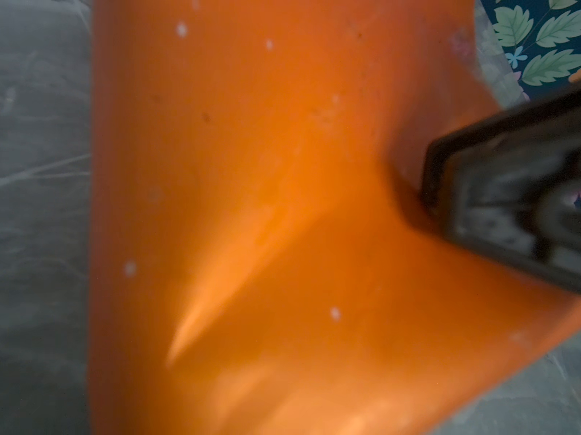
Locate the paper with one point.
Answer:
(267, 189)

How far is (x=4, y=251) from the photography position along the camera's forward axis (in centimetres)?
6.8

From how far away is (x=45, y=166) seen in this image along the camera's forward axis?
0.261 ft

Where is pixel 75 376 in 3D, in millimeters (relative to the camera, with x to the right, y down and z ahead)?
(-70, 49, 71)

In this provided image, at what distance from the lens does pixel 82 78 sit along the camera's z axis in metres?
0.094

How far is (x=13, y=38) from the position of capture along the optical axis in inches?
3.30

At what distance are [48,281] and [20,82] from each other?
7.3 cm

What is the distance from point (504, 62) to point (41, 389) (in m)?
0.660

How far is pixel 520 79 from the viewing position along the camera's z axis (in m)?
0.523

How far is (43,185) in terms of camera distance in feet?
0.256

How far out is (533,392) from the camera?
222 mm

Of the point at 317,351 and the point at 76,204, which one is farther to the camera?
the point at 76,204

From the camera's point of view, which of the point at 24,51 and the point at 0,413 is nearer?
the point at 0,413

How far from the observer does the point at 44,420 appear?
6.4 cm

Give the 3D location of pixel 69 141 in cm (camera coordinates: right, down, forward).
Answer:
(-8.6, -2.8, 8.6)

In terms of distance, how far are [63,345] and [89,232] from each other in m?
0.036

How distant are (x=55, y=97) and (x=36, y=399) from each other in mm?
101

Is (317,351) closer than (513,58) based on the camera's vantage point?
Yes
